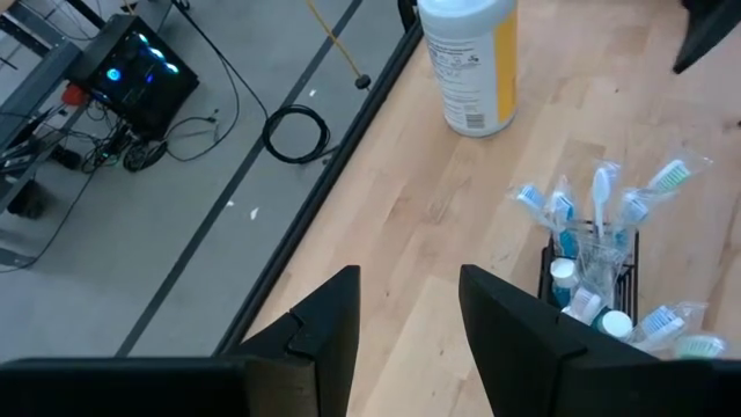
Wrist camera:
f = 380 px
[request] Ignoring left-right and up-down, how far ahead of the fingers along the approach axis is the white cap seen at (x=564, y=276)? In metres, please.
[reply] About 0.20m.
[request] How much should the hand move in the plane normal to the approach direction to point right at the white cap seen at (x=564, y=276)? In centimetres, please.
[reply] Right 16cm; down 11cm.
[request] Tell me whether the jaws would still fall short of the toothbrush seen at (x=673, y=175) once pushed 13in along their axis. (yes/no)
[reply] No.
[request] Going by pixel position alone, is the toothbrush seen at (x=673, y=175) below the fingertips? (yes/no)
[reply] No.
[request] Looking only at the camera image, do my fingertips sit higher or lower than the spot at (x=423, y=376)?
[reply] Higher.
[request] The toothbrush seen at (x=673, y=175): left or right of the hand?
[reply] Right.
